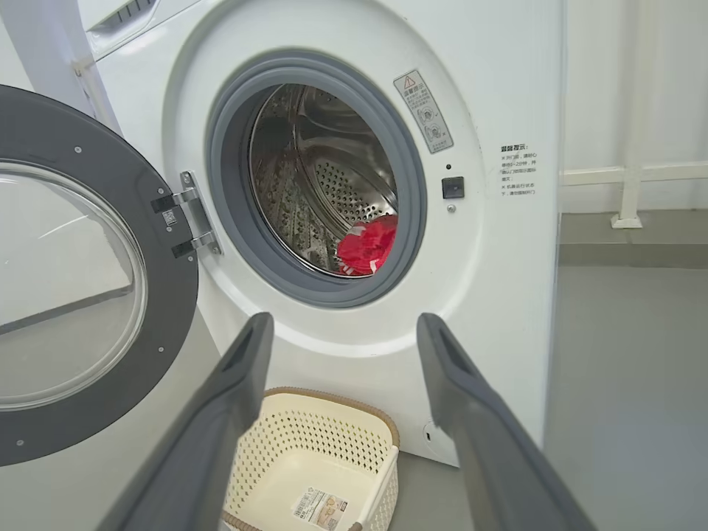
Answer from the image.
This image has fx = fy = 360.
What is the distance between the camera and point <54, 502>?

63.0 centimeters

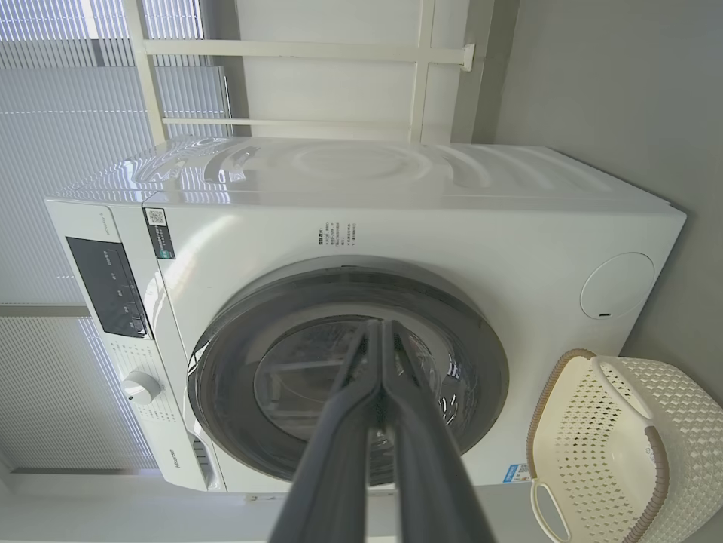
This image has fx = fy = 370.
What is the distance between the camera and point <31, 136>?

108.7 centimeters

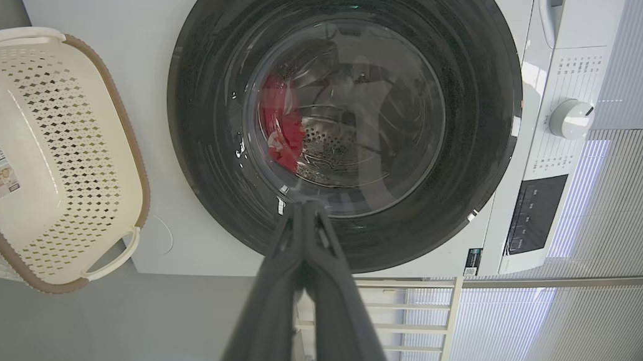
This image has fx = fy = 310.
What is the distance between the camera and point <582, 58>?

36.2 centimeters

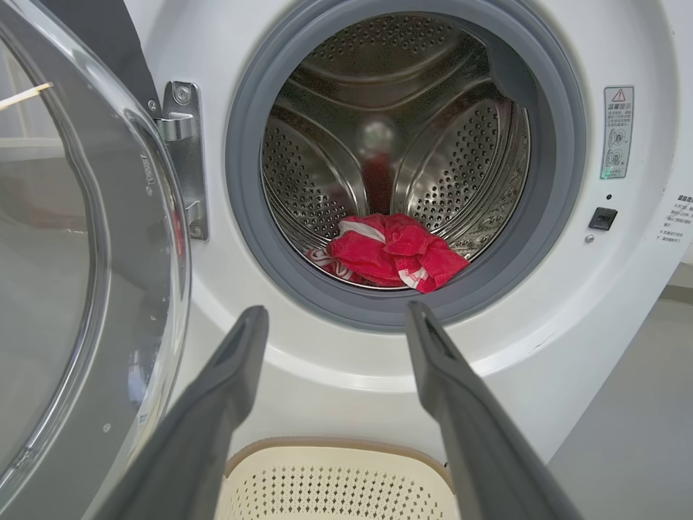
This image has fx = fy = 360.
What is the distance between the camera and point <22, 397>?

18.3 centimeters

